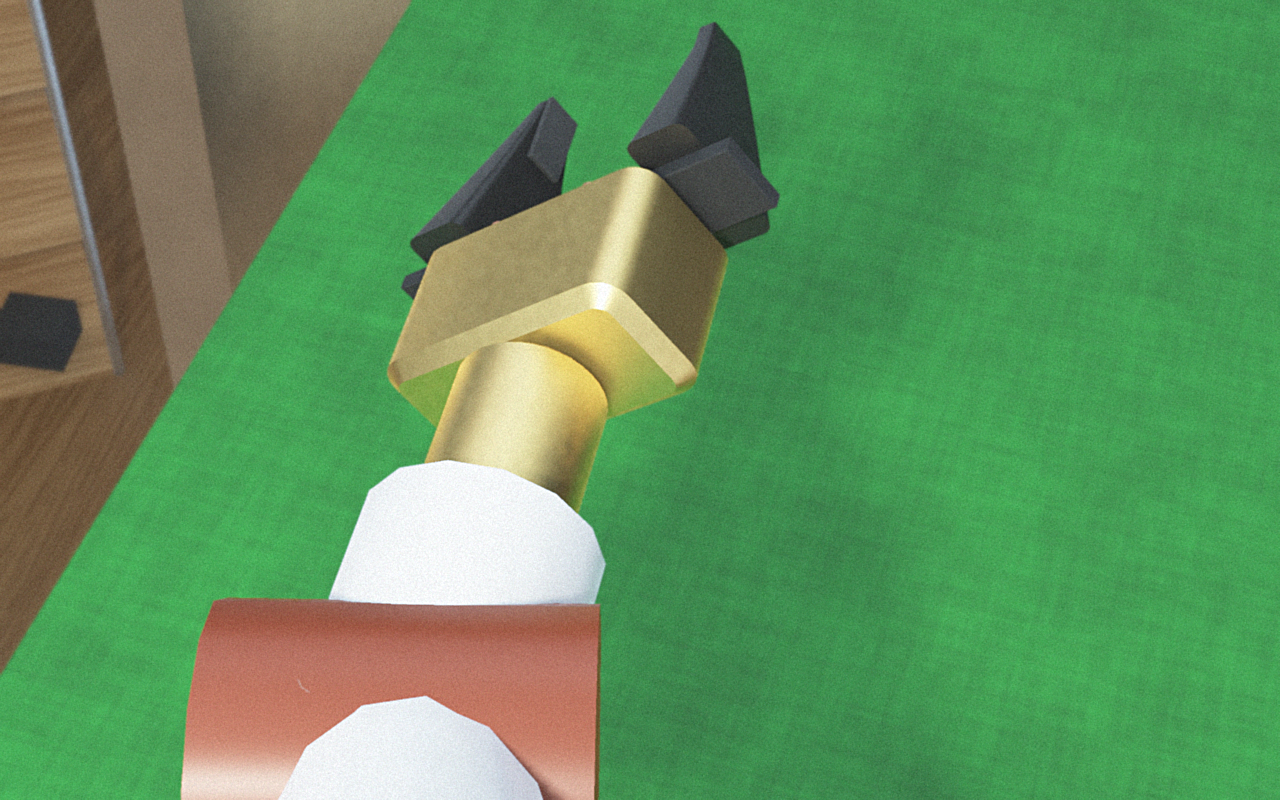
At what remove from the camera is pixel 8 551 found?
2.136m

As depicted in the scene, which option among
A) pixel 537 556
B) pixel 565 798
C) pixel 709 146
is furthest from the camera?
pixel 709 146

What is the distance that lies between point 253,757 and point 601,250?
6.66 inches

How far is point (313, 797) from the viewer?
47.0 centimetres

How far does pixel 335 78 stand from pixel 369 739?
1.509 m

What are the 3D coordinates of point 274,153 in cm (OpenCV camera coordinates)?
(-29.5, -19.9, 184.3)

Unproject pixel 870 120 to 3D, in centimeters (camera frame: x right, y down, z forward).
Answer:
(11.8, -14.3, 116.7)

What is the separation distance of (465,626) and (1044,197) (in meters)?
0.675

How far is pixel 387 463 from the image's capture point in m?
1.009

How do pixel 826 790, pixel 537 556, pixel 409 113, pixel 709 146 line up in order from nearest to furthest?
1. pixel 537 556
2. pixel 709 146
3. pixel 826 790
4. pixel 409 113

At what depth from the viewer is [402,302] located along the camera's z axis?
1.076 metres

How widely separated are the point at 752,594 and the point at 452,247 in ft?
1.164

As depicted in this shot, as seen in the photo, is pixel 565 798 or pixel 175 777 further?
pixel 175 777

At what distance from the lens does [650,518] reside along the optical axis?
3.250 feet

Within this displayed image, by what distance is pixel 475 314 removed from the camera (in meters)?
0.613

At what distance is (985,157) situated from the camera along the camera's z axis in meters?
1.149

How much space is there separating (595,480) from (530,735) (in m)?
0.509

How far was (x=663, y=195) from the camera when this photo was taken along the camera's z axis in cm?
61.2

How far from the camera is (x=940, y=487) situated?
3.295 ft

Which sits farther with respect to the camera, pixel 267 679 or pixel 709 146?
pixel 709 146

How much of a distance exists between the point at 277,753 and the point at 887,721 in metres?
0.466

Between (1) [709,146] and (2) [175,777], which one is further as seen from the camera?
(2) [175,777]

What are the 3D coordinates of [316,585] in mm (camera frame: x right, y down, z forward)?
(-137, 78, 964)
